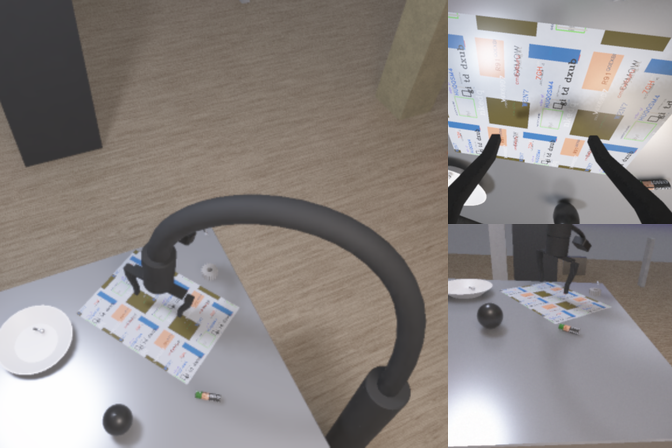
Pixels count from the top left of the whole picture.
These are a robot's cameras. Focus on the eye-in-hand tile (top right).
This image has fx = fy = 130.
(1) how much further back is the spot at 641,166 compared to the spot at 606,9
Use inches.
Solution: Around 4.9 in
(2) Which object lies further away from the lens, the spot at 465,20 or the ball at 566,219?
Solution: The ball at 566,219
(3) Between the battery at 656,184 and the spot at 669,122, what's closest to the camera?
Solution: The spot at 669,122
(4) How do the spot at 550,183 and the spot at 651,17 compare, which is closer to the camera?
Solution: The spot at 651,17
(5) I'd like the distance from the camera to the spot at 553,207. Use inches.
Solution: Around 13.0 in
